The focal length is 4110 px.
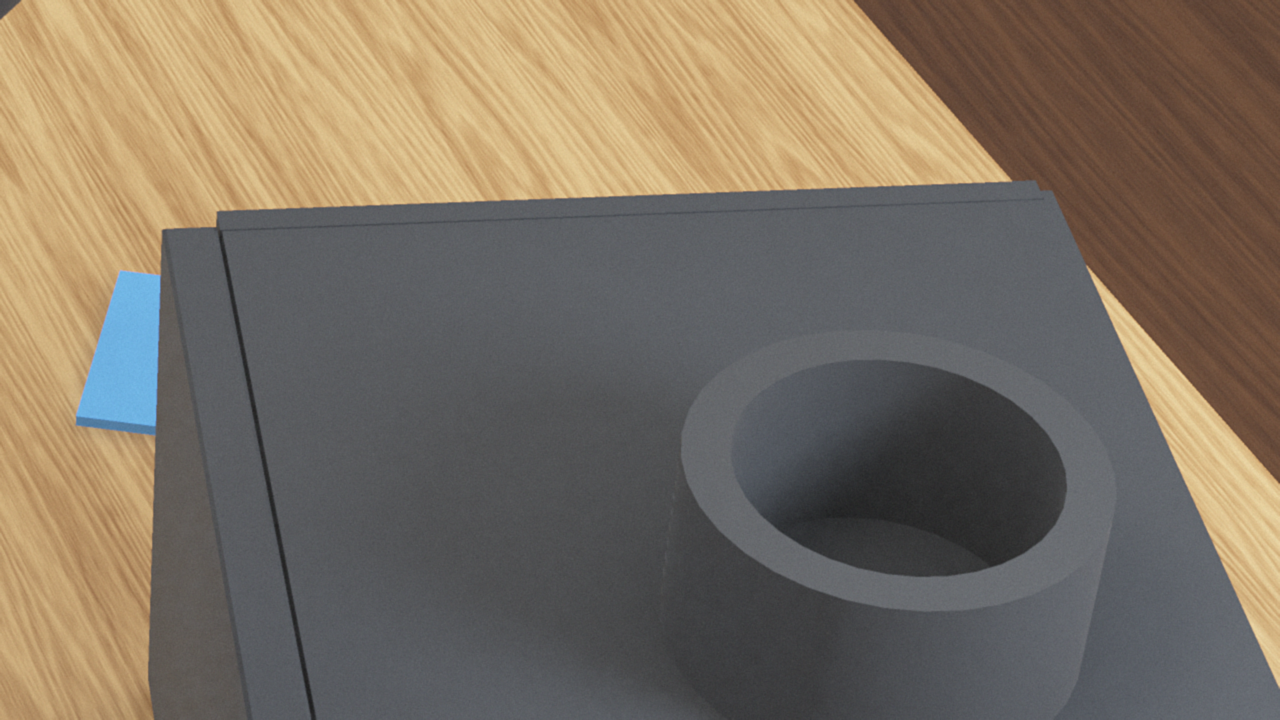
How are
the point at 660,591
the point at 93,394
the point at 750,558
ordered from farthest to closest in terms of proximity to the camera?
the point at 93,394, the point at 660,591, the point at 750,558

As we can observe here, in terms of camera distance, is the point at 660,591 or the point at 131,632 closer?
the point at 660,591

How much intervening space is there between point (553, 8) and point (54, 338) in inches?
10.03

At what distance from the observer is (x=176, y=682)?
3.476 feet

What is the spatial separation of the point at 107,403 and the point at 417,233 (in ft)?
0.691

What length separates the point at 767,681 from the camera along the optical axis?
905 millimetres

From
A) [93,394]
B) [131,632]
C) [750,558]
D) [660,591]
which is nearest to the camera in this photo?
[750,558]

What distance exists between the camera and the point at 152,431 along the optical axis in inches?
48.24

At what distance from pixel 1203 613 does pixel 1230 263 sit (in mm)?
1830

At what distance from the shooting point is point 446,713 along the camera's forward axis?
91.2 centimetres

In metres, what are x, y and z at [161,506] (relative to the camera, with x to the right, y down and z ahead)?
(-0.125, 0.038, 1.078)

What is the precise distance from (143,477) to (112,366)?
0.049m

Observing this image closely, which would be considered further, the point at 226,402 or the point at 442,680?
the point at 226,402

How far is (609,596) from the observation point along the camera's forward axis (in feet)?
3.112

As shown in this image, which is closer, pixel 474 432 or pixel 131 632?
pixel 474 432

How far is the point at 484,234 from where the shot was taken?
3.459 feet

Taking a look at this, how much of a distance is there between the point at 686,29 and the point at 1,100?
0.786 ft

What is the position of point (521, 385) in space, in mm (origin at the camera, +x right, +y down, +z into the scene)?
(-29, 6, 1007)

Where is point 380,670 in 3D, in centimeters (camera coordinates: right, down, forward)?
(-5.8, 7.0, 92.1)

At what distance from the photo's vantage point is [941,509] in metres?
0.972

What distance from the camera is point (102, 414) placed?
4.022 feet

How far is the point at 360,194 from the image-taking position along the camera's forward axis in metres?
1.332

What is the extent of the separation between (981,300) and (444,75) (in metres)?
0.380
